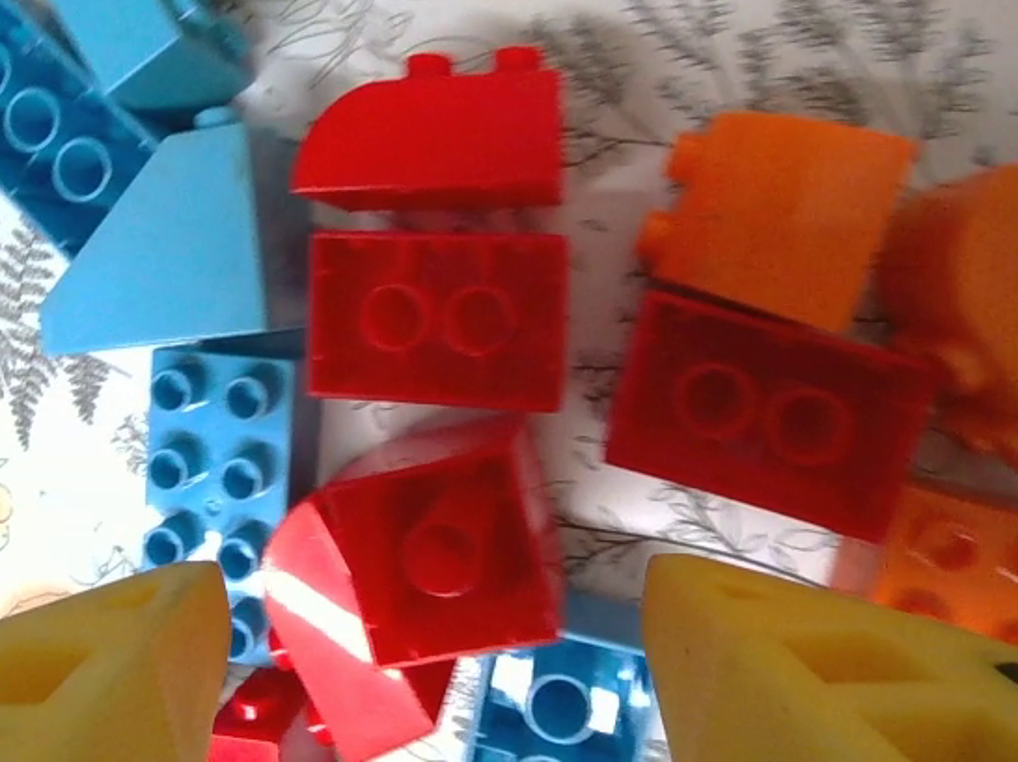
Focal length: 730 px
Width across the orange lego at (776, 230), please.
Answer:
approx. 1.5 inches
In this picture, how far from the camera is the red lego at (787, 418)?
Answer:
approx. 4.9 inches
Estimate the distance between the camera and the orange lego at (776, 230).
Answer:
approx. 4.6 inches
